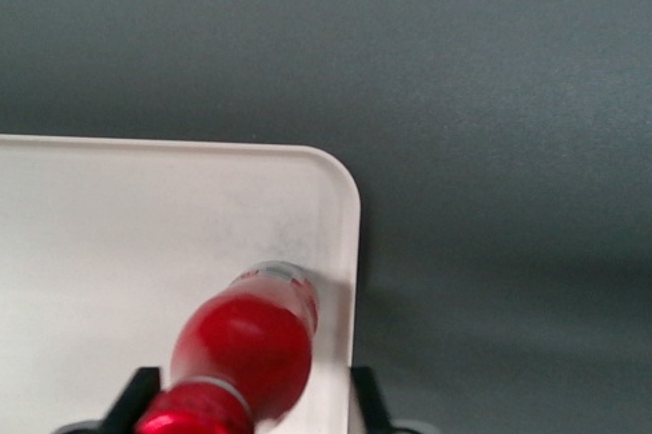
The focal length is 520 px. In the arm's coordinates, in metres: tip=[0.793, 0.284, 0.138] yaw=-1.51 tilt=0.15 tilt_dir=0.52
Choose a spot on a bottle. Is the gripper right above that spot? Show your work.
Bottle: at (243, 354)
Spot straight below the gripper: (248, 390)
Offset right in the picture ~ -0.004 m
Offset up in the picture ~ 0.008 m
Picture right, in the arm's axes = (cos(yaw), sin(yaw)) = (cos(-1.51), sin(-1.51)) = (0.061, -0.998)
Picture up, in the arm's axes = (-sin(yaw), cos(yaw)) = (0.998, 0.061)
Move = offset right * picture right + offset up * picture up = -0.004 * (0.061, -0.998) + 0.008 * (0.998, 0.061) = (0.008, 0.004) m
Target = tip + move = (0.793, 0.284) + (0.008, 0.004) = (0.801, 0.288) m
Length of the move = sqrt(0.008**2 + 0.004**2) = 0.009 m
Lined up (within 0.02 m)? 0.009 < 0.02, so yes
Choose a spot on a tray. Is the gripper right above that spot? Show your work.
Tray: at (46, 266)
Spot straight below the gripper: (248, 390)
Offset right in the picture ~ -0.142 m
Offset up in the picture ~ 0.026 m
Picture right, in the arm's axes = (cos(yaw), sin(yaw)) = (cos(-1.51), sin(-1.51)) = (0.061, -0.998)
Picture up, in the arm's axes = (-sin(yaw), cos(yaw)) = (0.998, 0.061)
Move = offset right * picture right + offset up * picture up = -0.142 * (0.061, -0.998) + 0.026 * (0.998, 0.061) = (0.017, 0.143) m
Target = tip + move = (0.793, 0.284) + (0.017, 0.143) = (0.810, 0.427) m
Length of the move = sqrt(0.017**2 + 0.143**2) = 0.144 m
Lined up (within 0.02 m)? 0.144 >= 0.02, so no
